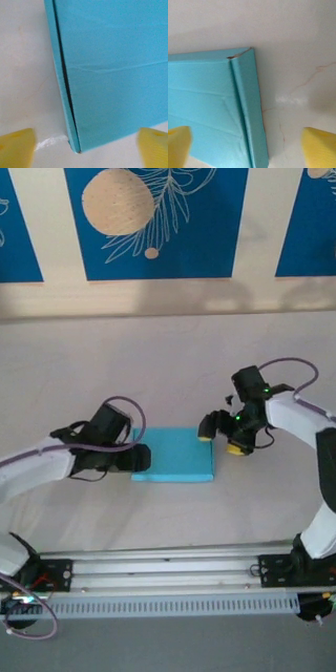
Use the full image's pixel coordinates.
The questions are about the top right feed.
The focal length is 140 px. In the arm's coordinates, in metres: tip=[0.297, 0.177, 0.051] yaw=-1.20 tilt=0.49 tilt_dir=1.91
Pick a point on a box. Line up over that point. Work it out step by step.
Box: pixel (185, 87)
Spot straight below the gripper: (256, 118)
Offset right in the image ≈ -0.066 m
Offset up in the image ≈ 0.015 m
Image right, in the arm's axes = (cos(yaw), sin(yaw)) = (cos(-1.20), sin(-1.20)) = (0.362, -0.932)
Image up, in the arm's axes = (-sin(yaw), cos(yaw)) = (0.932, 0.362)
Move = offset right * image right + offset up * image up = -0.066 * (0.362, -0.932) + 0.015 * (0.932, 0.362) = (-0.010, 0.067) m
Target = tip + move = (0.297, 0.177) + (-0.010, 0.067) = (0.287, 0.244) m
Length of the move = sqrt((-0.010)^2 + 0.067^2) = 0.068 m
Lined up to begin with (within 0.02 m)? 0.068 >= 0.02, so no
